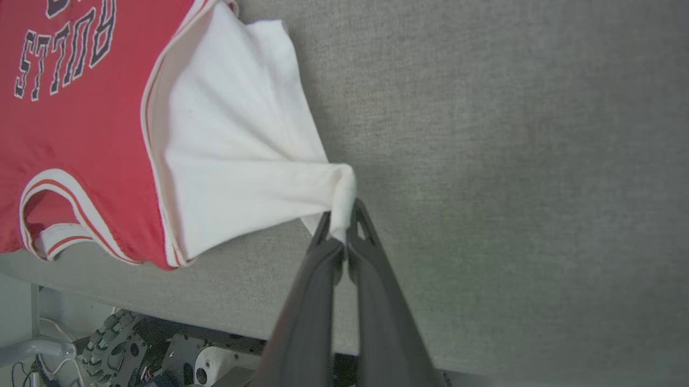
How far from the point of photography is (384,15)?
0.126 metres

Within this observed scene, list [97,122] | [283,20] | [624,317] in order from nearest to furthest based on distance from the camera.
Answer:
[624,317] → [283,20] → [97,122]

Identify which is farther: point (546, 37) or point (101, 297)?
point (101, 297)

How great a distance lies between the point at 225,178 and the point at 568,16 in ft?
0.584

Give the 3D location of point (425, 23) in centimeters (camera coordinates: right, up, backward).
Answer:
(3.9, 7.9, -12.1)

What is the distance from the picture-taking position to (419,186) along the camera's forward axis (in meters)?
0.126

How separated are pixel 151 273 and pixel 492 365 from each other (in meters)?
0.224

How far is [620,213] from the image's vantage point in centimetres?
10.3

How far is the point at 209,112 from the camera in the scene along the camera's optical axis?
148 millimetres

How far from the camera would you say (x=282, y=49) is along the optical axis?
13.6cm

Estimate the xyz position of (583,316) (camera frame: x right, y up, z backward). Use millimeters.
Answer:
(108, -56, -112)

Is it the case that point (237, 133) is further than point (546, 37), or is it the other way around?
point (237, 133)

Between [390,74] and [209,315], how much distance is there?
186mm

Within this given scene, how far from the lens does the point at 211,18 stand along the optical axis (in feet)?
0.464

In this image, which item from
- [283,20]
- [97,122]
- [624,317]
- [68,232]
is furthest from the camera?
[68,232]

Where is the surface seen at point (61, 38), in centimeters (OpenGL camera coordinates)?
(-22.1, 11.9, -19.0)

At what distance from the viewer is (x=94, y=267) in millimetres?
207

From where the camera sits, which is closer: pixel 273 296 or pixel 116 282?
pixel 273 296

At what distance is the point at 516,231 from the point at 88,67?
0.943ft

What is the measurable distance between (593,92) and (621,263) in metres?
0.073

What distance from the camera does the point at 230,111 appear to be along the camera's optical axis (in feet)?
0.475

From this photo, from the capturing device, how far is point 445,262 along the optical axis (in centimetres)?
12.6

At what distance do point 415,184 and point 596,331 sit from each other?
10.4 cm
